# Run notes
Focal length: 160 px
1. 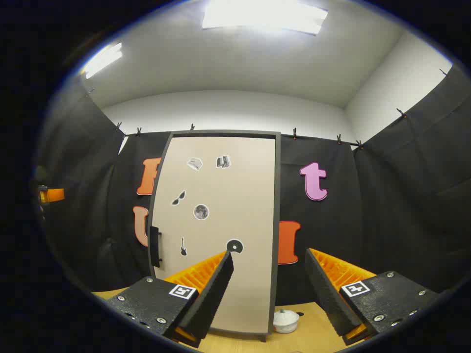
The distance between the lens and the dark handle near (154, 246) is 394 millimetres.
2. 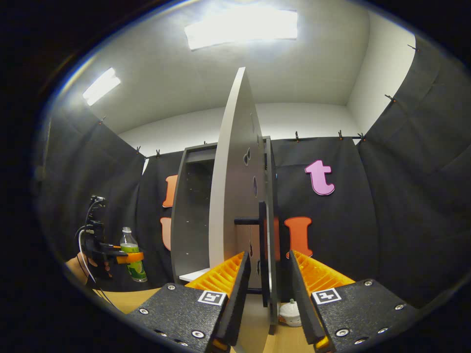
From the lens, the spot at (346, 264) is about 671 millimetres away.
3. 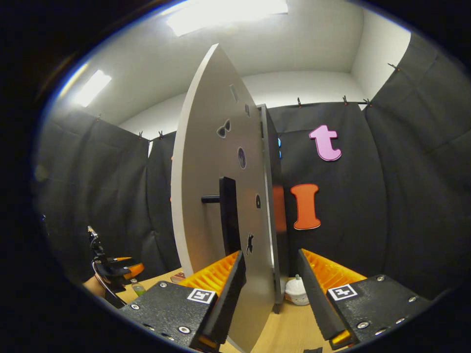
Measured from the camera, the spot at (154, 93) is 2013 millimetres away.
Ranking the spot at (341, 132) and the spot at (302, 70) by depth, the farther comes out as the spot at (302, 70).
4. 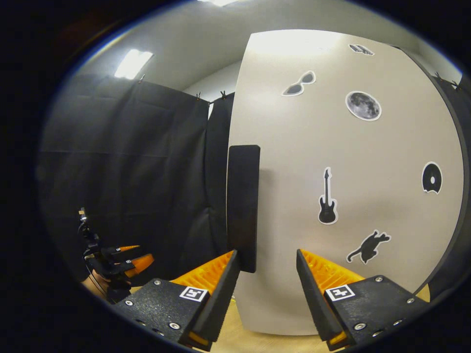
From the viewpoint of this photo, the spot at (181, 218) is 1150 millimetres away.
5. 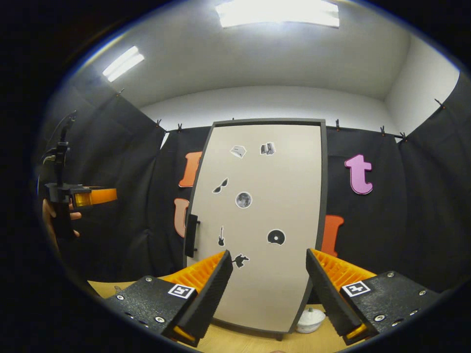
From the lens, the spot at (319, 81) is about 1675 millimetres away.
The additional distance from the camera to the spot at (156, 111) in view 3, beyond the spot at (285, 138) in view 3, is 1139 millimetres.
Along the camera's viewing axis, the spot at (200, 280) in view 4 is 89 millimetres out.
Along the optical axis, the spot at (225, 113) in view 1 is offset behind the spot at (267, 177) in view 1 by 1434 millimetres.
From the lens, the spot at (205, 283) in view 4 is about 86 millimetres away.
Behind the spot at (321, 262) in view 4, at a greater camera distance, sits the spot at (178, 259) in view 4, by 899 millimetres.
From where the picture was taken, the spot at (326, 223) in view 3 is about 843 millimetres away.
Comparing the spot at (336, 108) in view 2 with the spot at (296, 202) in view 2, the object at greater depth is the spot at (336, 108) in view 2.
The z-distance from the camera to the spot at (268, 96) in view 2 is 2144 millimetres.
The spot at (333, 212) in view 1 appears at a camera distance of 893 millimetres.
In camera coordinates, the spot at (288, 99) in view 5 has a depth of 1825 millimetres.
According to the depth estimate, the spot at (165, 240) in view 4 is 993 millimetres from the camera.
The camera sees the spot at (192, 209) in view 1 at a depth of 433 millimetres.
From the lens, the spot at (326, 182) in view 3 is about 906 millimetres away.
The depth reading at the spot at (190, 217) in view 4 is 1164 millimetres.
